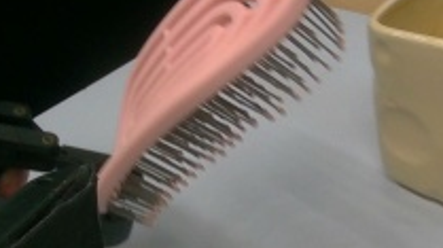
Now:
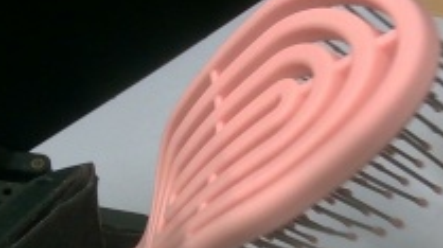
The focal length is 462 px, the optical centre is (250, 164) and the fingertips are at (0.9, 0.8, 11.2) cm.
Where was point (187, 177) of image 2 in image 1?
[144, 106]
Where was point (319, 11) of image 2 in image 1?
out of view
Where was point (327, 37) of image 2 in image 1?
out of view
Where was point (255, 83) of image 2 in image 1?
[194, 33]
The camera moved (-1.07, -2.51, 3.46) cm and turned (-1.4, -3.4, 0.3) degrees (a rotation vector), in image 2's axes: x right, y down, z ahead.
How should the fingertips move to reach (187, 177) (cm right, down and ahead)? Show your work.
Same point in image 1: (144, 106)
Lens distortion: small
Corrected for the turn = (144, 106) rotated by (1.4, 3.4, -0.3) degrees = (172, 96)
Disparity in y = 96 - 177 = -81 px
Pixels from centre = 96 - 164 = -68 px
Depth = (focal length * move down - pixels from centre * move ahead) / disparity = (462 * (-2.51) - (-68) * 3.46) / (-81) = (-1159.62 - (-235.28)) / (-81) = -924.34 / (-81) = 11.4 cm
Right of the camera = (x - centre x) * depth / focal length = (187 - 250) * 11.4 / 462 = -1.6 cm
Down from the camera = (y - centre y) * depth / focal length = (177 - 164) * 11.4 / 462 = 0.3 cm
Offset = (right, down, depth) - fingertips = (-1.6, 0.3, 11.4) - (0.9, 0.8, 11.2) = (-2.5, -0.5, 0.2) cm
If I closed now, would that point be between the fingertips? maybe
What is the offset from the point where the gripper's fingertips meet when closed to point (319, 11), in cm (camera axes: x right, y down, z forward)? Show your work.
Same point in image 1: out of view, so can't triangulate
Estimated depth: about 9.8 cm
Right of the camera = (x - centre x) * depth / focal length = (319 - 250) * 9.8 / 462 = 1.5 cm
Down from the camera = (y - centre y) * depth / focal length = (11 - 164) * 9.8 / 462 = -3.2 cm
Offset = (right, down, depth) - fingertips = (1.5, -3.2, 9.8) - (0.9, 0.8, 11.2) = (0.6, -4.0, -1.4) cm
If I closed now, would that point be between the fingertips? no
